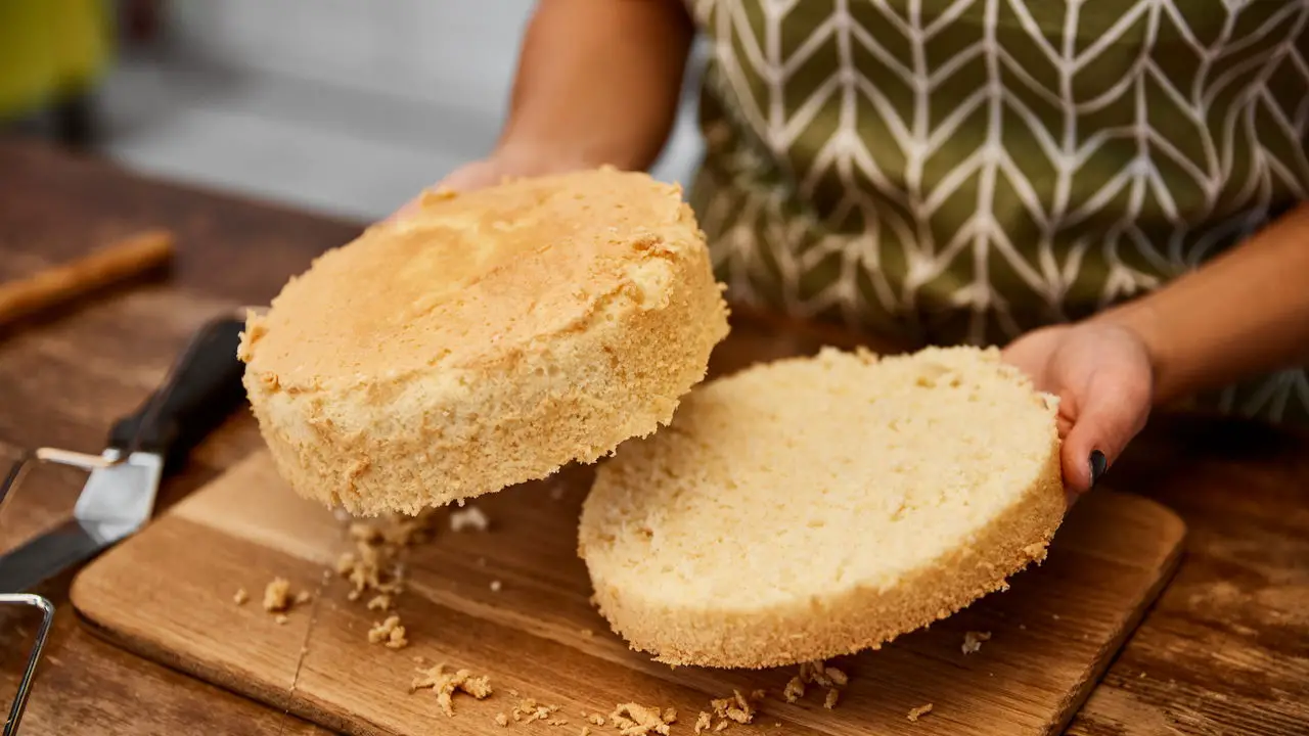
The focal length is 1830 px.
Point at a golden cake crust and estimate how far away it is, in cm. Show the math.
Location: (485, 342)
Opposite edges: (261, 420), (709, 264)
Size in pixels = sqrt((709 - 261)^2 + (420 - 264)^2) = 474 px
Actual size ≈ 17.7 cm
Distance from the camera = focal length * actual size / size in pixels = 1830 * 17.7 / 474 = 68.3 cm
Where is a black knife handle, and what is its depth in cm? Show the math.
Location: (188, 396)
Opposite edges: (131, 451), (243, 321)
Size in pixels = sqrt((243 - 131)^2 + (451 - 321)^2) = 172 px
Actual size ≈ 8.0 cm
Distance from the camera = focal length * actual size / size in pixels = 1830 * 8.0 / 172 = 85.1 cm
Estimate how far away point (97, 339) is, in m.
0.953
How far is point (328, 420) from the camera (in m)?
0.669
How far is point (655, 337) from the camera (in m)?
0.685
